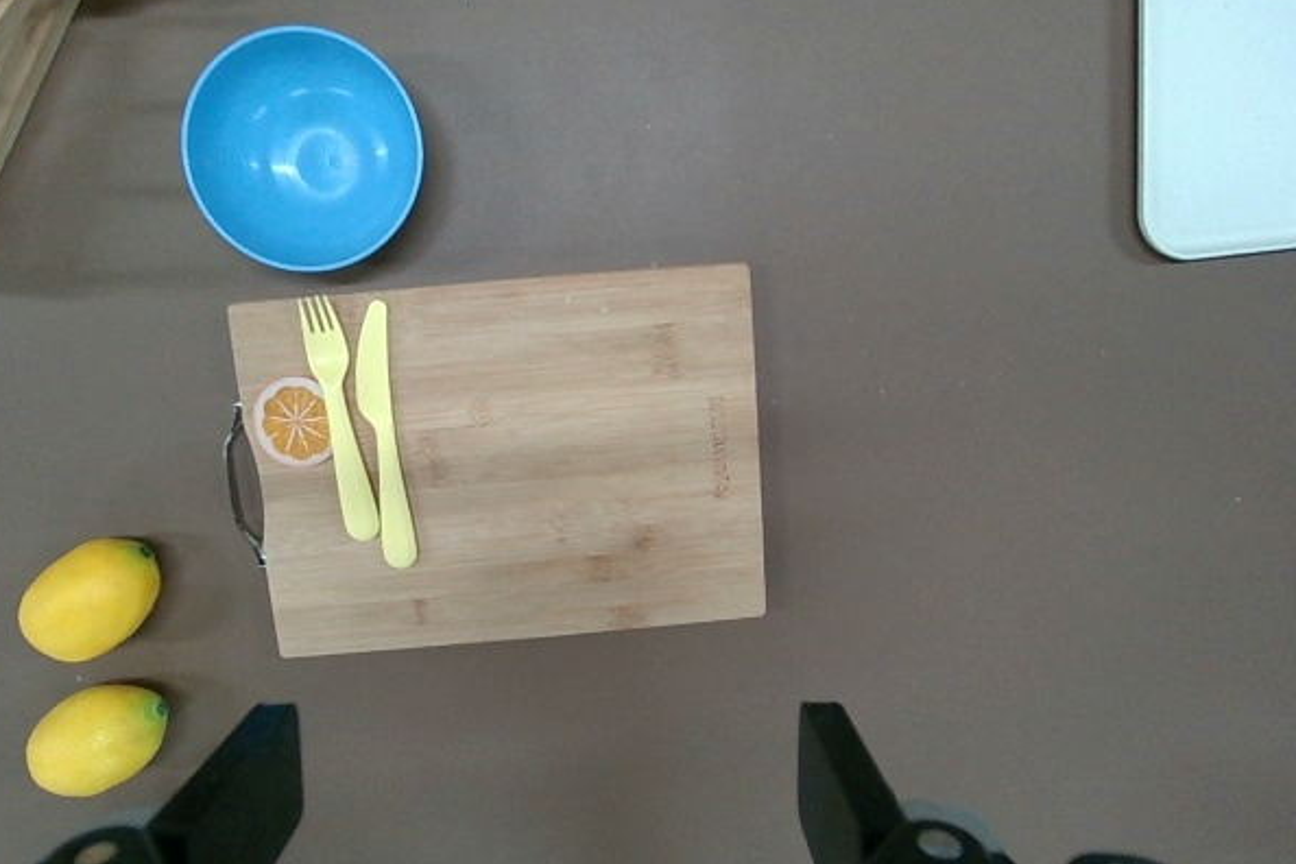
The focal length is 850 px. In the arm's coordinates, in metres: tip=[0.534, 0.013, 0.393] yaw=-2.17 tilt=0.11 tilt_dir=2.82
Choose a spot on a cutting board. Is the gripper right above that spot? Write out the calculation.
Cutting board: at (577, 413)
Going straight down, the gripper lands at: (570, 385)
Gap right in the image ≈ 0.004 m
Gap up in the image ≈ -0.018 m
Image right, in the arm's axes = (cos(yaw), sin(yaw)) = (cos(-2.17), sin(-2.17)) = (-0.564, -0.826)
Image up, in the arm's axes = (-sin(yaw), cos(yaw)) = (0.826, -0.564)
Move = gap right × image right + gap up × image up = 0.004 × (-0.564, -0.826) + (-0.018) × (0.826, -0.564) = (-0.017, 0.007) m
Target = tip + move = (0.534, 0.013) + (-0.017, 0.007) = (0.517, 0.020) m
Length of the move = √((-0.017)² + 0.007²) = 0.018 m
Lined up (within 0.02 m)? 0.018 < 0.02, so yes
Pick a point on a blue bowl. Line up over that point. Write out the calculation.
Blue bowl: at (300, 129)
Going straight down, the gripper lands at: (570, 385)
Gap right in the image ≈ -0.159 m
Gap up in the image ≈ 0.160 m
Image right, in the arm's axes = (cos(yaw), sin(yaw)) = (cos(-2.17), sin(-2.17)) = (-0.564, -0.826)
Image up, in the arm's axes = (-sin(yaw), cos(yaw)) = (0.826, -0.564)
Move = gap right × image right + gap up × image up = -0.159 × (-0.564, -0.826) + 0.160 × (0.826, -0.564) = (0.222, 0.041) m
Target = tip + move = (0.534, 0.013) + (0.222, 0.041) = (0.756, 0.054) m
Length of the move = √(0.222² + 0.041²) = 0.226 m
Lined up before moving (within 0.02 m)? 0.226 ≥ 0.02, so no
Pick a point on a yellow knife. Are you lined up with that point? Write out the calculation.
Yellow knife: at (372, 354)
Going straight down, the gripper lands at: (570, 385)
Gap right in the image ≈ -0.124 m
Gap up in the image ≈ 0.024 m
Image right, in the arm's axes = (cos(yaw), sin(yaw)) = (cos(-2.17), sin(-2.17)) = (-0.564, -0.826)
Image up, in the arm's axes = (-sin(yaw), cos(yaw)) = (0.826, -0.564)
Move = gap right × image right + gap up × image up = -0.124 × (-0.564, -0.826) + 0.024 × (0.826, -0.564) = (0.090, 0.089) m
Target = tip + move = (0.534, 0.013) + (0.090, 0.089) = (0.624, 0.102) m
Length of the move = √(0.090² + 0.089²) = 0.127 m
Lined up (within 0.02 m)? 0.127 ≥ 0.02, so no
